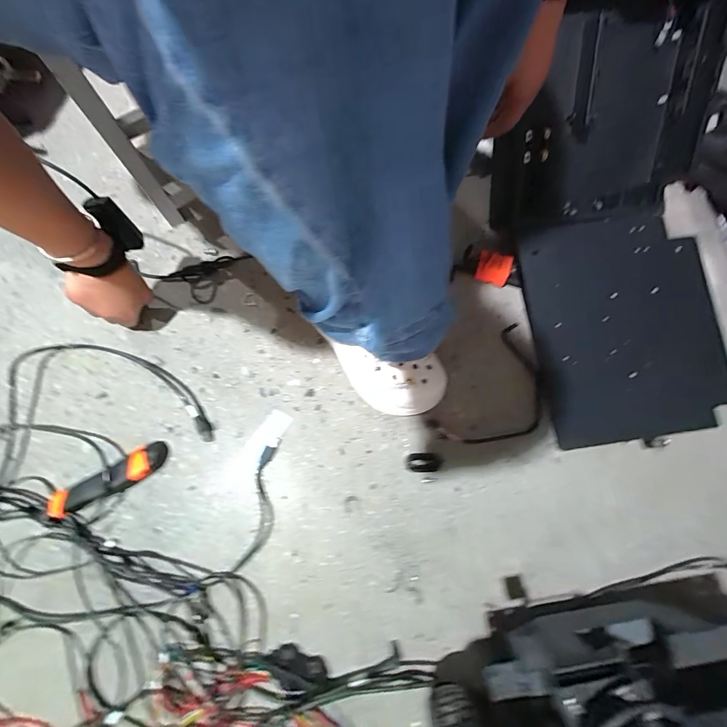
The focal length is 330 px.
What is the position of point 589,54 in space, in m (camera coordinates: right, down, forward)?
(0.330, -0.452, 0.482)

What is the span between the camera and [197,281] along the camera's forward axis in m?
0.545

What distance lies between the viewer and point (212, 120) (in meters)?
0.145

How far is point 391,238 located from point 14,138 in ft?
1.109

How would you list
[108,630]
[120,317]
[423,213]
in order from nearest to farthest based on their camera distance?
[423,213] < [108,630] < [120,317]

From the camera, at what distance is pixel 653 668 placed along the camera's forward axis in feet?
0.994

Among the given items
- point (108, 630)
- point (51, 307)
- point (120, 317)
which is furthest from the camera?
point (51, 307)

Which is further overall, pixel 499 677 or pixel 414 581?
pixel 414 581

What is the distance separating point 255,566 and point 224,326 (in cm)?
34.4

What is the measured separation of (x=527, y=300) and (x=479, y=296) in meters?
0.072

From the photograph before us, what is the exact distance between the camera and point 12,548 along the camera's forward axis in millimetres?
419

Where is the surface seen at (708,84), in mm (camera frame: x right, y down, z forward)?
(500, -403, 477)

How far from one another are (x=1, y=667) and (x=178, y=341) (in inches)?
16.79

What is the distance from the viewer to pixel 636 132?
21.79 inches

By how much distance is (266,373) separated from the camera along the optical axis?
19.86 inches

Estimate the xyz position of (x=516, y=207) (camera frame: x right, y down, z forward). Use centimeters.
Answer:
(23.3, -23.6, 50.0)

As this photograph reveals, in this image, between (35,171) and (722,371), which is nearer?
(35,171)

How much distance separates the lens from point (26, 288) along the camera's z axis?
53.1cm

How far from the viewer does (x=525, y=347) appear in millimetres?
521

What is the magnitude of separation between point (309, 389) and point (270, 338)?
0.345ft

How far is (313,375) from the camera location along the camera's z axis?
504 mm

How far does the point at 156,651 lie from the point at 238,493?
0.192 metres

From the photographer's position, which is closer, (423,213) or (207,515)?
(423,213)
